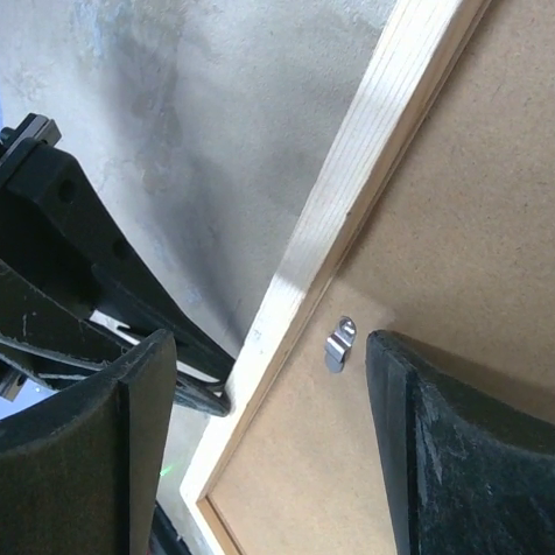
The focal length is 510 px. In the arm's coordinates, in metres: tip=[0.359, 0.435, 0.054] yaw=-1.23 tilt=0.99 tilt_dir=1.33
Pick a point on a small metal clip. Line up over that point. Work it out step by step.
Small metal clip: pixel (341, 338)
Going straight down, the gripper lands at: (338, 313)
Error right in the image ≈ 0.001 m
Error up in the image ≈ -0.008 m
Image right, in the arm's axes = (cos(yaw), sin(yaw)) = (cos(-1.23), sin(-1.23)) = (0.334, -0.942)
Image up, in the arm's axes = (-sin(yaw), cos(yaw)) = (0.942, 0.334)
Move = error right · image right + error up · image up = 0.001 · (0.334, -0.942) + (-0.008) · (0.942, 0.334) = (-0.007, -0.004) m
New position = tip + move = (0.359, 0.435) + (-0.007, -0.004) = (0.352, 0.431) m
Distance to move = √((-0.007)² + (-0.004)²) = 0.008 m
Lined up before moving (within 0.02 m)? 0.008 < 0.02, so yes
